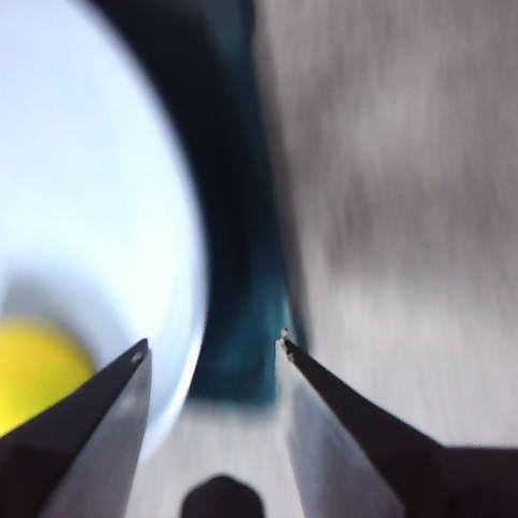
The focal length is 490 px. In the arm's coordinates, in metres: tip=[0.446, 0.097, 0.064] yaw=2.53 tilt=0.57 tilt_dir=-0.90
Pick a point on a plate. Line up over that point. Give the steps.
Plate: pixel (23, 162)
Spot straight below the gripper: (283, 327)
Offset right in the picture ≈ -0.102 m
Offset up in the picture ≈ 0.049 m
Picture right, in the arm's axes = (cos(yaw), sin(yaw)) = (cos(2.53), sin(2.53)) = (-0.819, 0.574)
Picture up, in the arm's axes = (-sin(yaw), cos(yaw)) = (-0.574, -0.819)
Move = offset right × picture right + offset up × picture up = -0.102 × (-0.819, 0.574) + 0.049 × (-0.574, -0.819) = (0.055, -0.099) m
New position = tip + move = (0.446, 0.097) + (0.055, -0.099) = (0.501, -0.002) m
Length of the move = √(0.055² + (-0.099)²) = 0.113 m
Lined up before moving (within 0.02 m)? 0.113 ≥ 0.02, so no
